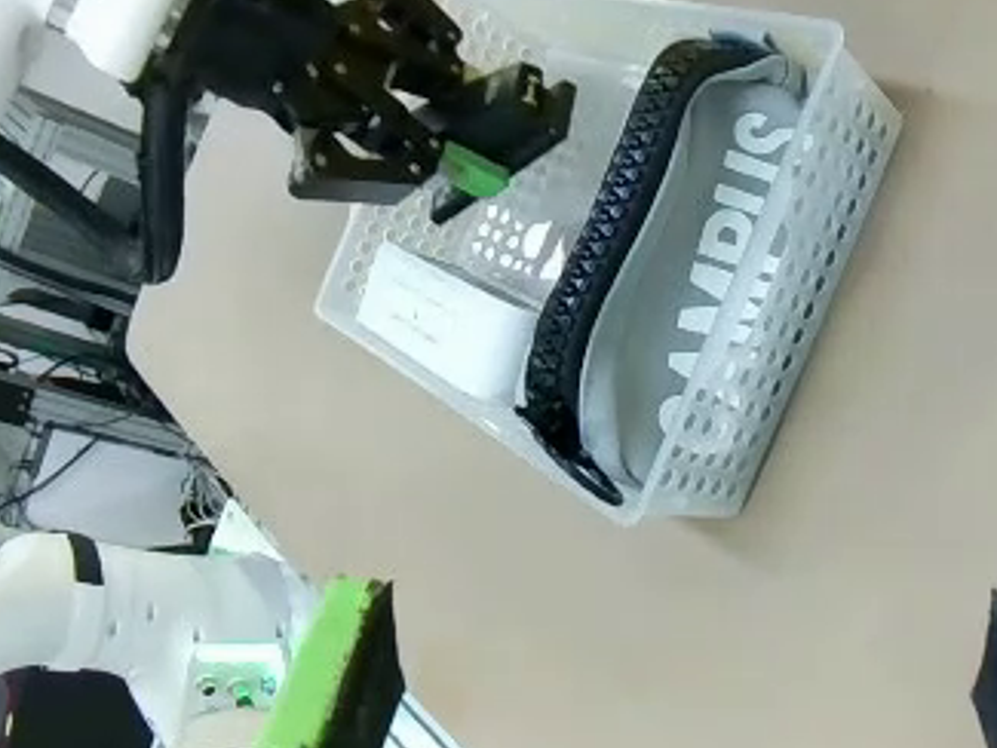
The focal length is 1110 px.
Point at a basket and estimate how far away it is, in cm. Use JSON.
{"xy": [832, 225], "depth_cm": 46.1}
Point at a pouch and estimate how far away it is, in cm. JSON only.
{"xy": [713, 262], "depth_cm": 45.1}
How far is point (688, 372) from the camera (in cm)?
44.4
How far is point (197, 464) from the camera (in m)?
2.424
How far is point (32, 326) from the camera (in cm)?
236.8
